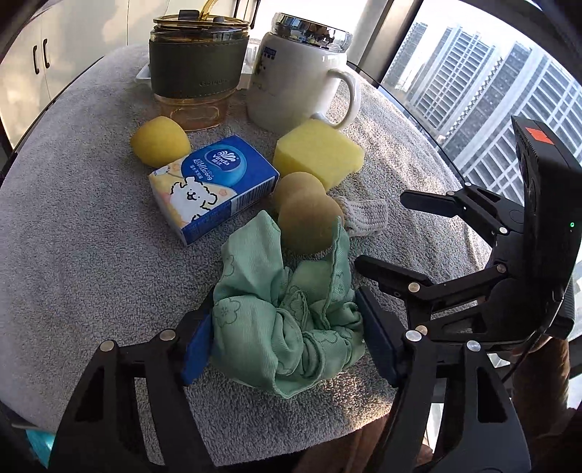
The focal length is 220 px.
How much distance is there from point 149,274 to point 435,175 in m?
0.34

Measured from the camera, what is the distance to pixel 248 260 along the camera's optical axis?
0.335 ft

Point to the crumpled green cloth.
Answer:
[287, 328]

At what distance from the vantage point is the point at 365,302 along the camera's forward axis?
98 millimetres

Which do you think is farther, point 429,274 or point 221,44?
point 429,274

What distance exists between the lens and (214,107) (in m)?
0.17

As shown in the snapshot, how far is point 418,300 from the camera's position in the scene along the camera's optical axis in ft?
0.35

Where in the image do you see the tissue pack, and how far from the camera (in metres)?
[213, 186], 0.126 metres

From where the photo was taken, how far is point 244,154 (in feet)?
0.47

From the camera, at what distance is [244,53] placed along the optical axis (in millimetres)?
145

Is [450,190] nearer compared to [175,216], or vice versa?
[175,216]

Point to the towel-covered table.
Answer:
[91, 255]

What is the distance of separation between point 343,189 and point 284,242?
0.298ft

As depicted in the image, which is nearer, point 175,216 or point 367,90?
point 175,216

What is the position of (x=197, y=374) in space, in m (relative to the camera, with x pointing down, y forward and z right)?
(0.054, 0.068, -0.035)

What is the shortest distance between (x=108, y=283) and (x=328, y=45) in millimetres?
241

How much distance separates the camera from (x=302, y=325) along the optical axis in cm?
9.2

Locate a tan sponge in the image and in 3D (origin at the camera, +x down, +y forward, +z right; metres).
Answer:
(306, 227), at (-0.003, 0.121, 0.009)

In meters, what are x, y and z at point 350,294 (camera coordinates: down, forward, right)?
(0.030, 0.104, 0.030)

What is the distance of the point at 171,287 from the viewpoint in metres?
0.11

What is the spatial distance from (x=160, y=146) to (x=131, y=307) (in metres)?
0.11
